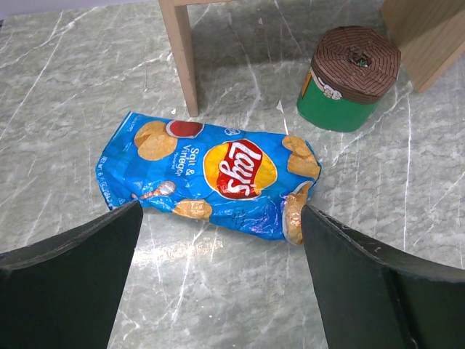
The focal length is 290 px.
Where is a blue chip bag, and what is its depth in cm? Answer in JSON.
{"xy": [243, 181], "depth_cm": 35.5}
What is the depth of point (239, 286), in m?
0.375
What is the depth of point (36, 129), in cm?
46.5
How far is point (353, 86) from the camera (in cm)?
35.4
